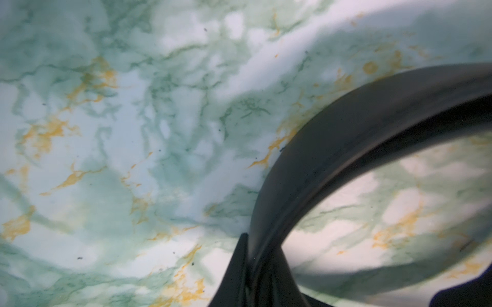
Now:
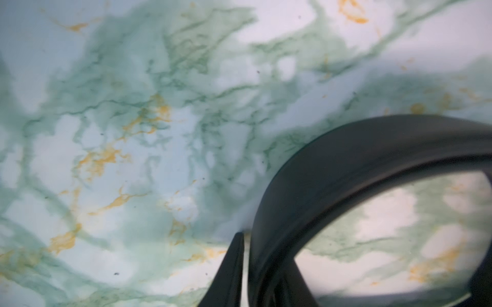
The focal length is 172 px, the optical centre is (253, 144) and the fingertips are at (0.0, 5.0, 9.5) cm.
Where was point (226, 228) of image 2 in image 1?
[189, 203]
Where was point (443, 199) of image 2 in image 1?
[400, 163]
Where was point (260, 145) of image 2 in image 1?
[215, 111]
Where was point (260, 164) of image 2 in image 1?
[217, 132]
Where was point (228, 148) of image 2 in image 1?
[182, 116]
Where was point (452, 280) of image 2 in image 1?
[413, 245]
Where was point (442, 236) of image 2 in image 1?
[401, 201]
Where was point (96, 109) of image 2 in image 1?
[34, 76]
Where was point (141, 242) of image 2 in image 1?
[101, 223]
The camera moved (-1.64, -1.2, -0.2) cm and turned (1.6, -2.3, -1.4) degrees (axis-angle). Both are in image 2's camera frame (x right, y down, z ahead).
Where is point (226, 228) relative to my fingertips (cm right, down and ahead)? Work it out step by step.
Match in image 1: (189, 203)
Lens distortion: small
With the camera's turn undone = (189, 203) rotated by (-1.6, 2.3, 1.4) degrees = (195, 206)
Parallax in x = 195 - 226 = -31 px
Pixels from centre = 195 - 253 = -58 px
Depth = (focal length * move right - pixels from centre * move ahead) / parallax = (172 * (-1.64) - (-58) * (-0.2)) / (-31) = (-282.08 - 11.6) / (-31) = -293.68 / (-31) = 9.5 cm
Right of the camera: about -1.5 cm
Down from the camera: about 4.4 cm
Offset = (right, down, depth) - fingertips = (-1.5, 4.4, 9.5) - (0.0, 5.0, 9.5) = (-1.5, -0.6, 0.0) cm
Is that point where the fingertips would close? yes
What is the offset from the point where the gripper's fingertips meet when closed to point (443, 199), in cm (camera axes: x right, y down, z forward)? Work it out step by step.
Match in image 1: (400, 163)
Lens distortion: small
With the camera's turn undone = (400, 163) rotated by (-1.6, 2.3, 1.4) degrees = (412, 172)
Parallax in x = 412 - 443 = -31 px
Pixels from centre = 412 - 253 = 159 px
Depth = (focal length * move right - pixels from centre * move ahead) / parallax = (172 * (-1.64) - 159 * (-0.2)) / (-31) = (-282.08 - (-31.8)) / (-31) = -250.28 / (-31) = 8.1 cm
Right of the camera = (x - centre x) * depth / focal length = (443 - 253) * 8.1 / 172 = 8.9 cm
Down from the camera = (y - centre y) * depth / focal length = (199 - 144) * 8.1 / 172 = 2.6 cm
Offset = (right, down, depth) - fingertips = (8.9, 2.6, 8.1) - (0.0, 5.0, 9.5) = (8.9, -2.4, -1.4) cm
Is that point where the fingertips would close? no
